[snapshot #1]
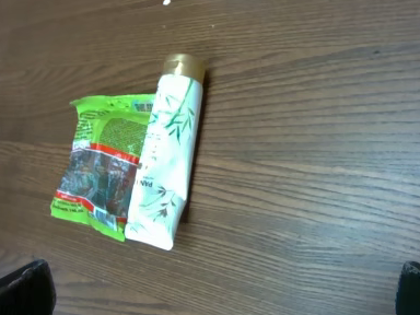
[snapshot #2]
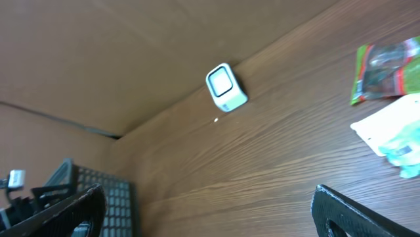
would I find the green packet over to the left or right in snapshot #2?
right
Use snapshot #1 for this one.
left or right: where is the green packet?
left
